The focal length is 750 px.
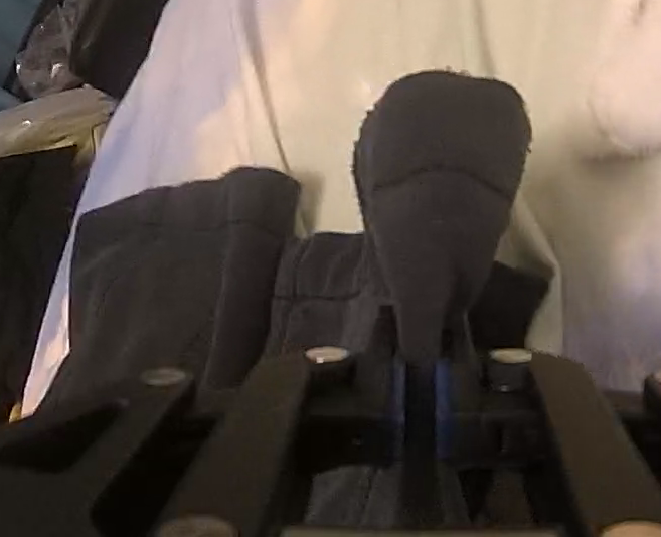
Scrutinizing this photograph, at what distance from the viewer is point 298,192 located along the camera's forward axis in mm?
332

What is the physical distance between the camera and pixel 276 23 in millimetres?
409

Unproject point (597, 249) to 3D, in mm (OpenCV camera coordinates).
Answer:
(79, -4, 215)

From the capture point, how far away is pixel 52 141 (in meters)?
1.138

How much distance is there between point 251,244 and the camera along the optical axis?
0.320 m

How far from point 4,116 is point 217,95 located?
878 millimetres

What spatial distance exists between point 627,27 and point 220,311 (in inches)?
7.63

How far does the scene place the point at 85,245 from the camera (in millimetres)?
433

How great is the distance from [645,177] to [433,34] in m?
0.129

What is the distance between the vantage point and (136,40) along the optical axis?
88.6 centimetres

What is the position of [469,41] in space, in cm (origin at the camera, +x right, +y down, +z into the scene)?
(5.4, -8.9, 28.1)

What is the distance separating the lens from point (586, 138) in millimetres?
224

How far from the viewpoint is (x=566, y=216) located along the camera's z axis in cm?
22.6

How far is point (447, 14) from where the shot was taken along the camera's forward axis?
297 mm

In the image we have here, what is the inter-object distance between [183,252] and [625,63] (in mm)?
225

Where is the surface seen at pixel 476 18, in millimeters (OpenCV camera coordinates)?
(57, -99, 282)
